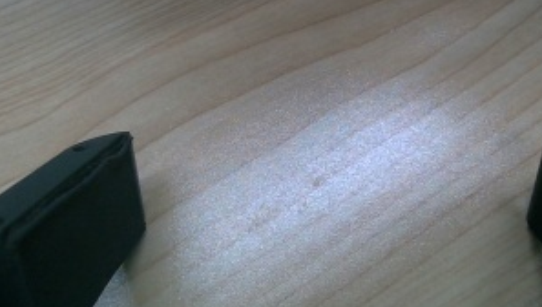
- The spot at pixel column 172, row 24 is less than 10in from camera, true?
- yes
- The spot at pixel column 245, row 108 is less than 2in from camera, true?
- no
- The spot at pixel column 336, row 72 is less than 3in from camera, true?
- no
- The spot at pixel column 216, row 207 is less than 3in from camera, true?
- no
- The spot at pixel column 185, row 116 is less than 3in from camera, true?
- no
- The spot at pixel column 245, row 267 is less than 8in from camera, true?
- yes
